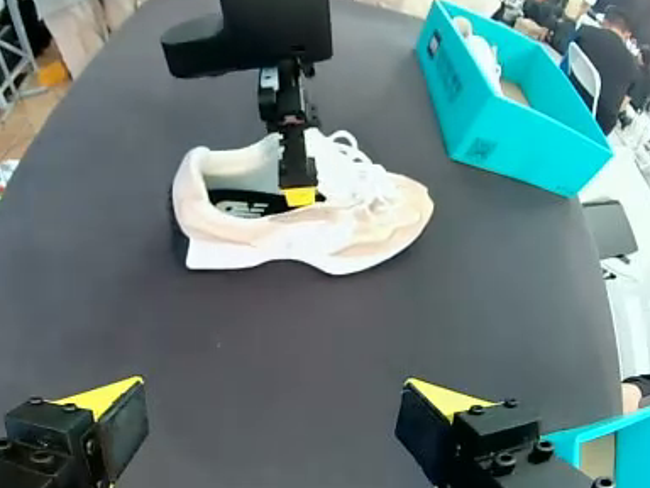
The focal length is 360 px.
3D distance between the point at (275, 285) and the point at (156, 471) ... 22.5cm.
3D distance between the point at (336, 280) and the point at (43, 324) ... 32.6cm.
3D distance between the point at (342, 122) and the point at (281, 114) ... 32.9cm.
